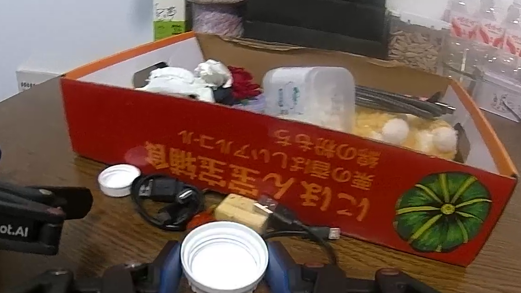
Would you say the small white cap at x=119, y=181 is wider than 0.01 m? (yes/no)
yes
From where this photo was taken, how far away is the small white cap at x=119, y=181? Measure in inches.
9.6 in
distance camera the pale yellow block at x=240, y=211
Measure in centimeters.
21.4 cm
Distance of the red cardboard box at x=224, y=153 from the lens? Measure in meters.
0.216 m
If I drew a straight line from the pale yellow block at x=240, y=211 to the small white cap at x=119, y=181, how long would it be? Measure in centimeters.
9.4 cm
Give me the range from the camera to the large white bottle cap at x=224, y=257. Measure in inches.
5.6 in
